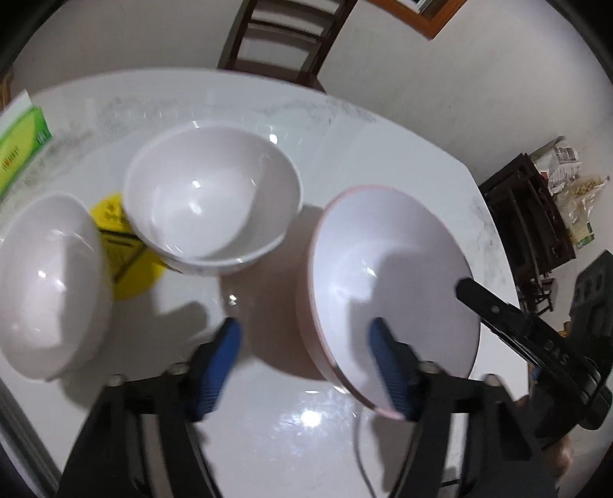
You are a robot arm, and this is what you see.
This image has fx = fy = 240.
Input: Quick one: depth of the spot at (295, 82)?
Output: approx. 64.0 cm
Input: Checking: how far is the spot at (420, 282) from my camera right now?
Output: approx. 18.0 cm
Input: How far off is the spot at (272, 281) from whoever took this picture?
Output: approx. 18.1 cm
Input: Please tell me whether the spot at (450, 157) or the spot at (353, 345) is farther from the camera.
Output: the spot at (450, 157)
